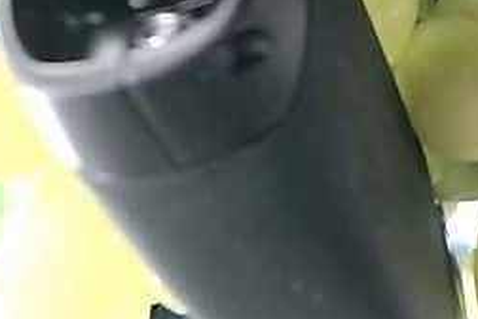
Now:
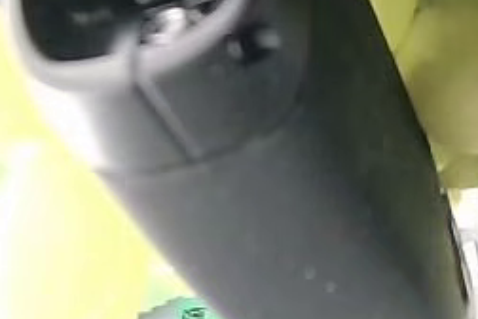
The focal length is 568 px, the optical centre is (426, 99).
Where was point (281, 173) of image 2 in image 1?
moved
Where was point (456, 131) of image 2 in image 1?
moved
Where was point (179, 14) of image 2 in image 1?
moved
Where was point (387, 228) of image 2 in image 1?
on the gripper
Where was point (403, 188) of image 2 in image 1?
on the gripper
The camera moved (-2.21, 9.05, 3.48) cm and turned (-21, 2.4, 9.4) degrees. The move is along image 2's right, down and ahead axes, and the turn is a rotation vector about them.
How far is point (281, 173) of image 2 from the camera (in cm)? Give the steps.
In image 1: it moved, so can't triangulate
Depth ≈ 6.2 cm
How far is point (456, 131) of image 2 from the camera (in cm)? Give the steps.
In image 1: it moved, so can't triangulate
Depth ≈ 9.1 cm
